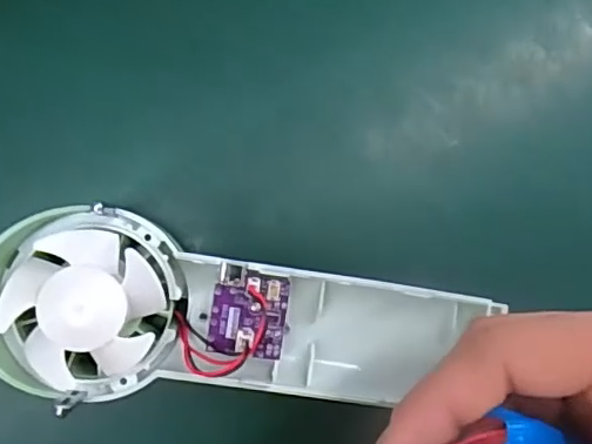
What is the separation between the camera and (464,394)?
0.524 ft

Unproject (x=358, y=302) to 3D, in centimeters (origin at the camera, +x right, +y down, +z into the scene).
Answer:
(2.3, 3.0, 24.4)

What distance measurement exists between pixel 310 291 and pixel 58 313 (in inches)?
3.31

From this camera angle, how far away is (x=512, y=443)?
15.8cm

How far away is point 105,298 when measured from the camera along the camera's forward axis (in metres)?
0.206

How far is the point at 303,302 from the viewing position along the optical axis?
0.775 feet

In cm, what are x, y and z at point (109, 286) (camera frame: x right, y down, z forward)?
(-5.7, 2.0, 20.7)

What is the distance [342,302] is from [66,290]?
0.096m

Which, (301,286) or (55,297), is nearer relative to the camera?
(55,297)

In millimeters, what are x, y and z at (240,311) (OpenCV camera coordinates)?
(-19, 31, 226)

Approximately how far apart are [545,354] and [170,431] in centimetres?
23.8

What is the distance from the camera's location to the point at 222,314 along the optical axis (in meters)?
0.226

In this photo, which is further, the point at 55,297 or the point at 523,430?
the point at 55,297

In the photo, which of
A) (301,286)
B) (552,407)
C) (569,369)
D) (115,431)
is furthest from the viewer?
(115,431)

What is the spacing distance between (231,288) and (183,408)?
14.6cm

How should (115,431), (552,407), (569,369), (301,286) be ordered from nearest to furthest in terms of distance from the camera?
(569,369), (552,407), (301,286), (115,431)

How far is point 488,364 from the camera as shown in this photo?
0.160m

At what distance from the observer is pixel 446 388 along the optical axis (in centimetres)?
16.1

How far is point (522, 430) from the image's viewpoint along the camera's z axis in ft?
0.526

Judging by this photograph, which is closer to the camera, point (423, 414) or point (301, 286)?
point (423, 414)

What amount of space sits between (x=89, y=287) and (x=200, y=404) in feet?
0.544

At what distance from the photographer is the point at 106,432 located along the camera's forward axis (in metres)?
0.327

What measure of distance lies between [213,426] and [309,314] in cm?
14.8
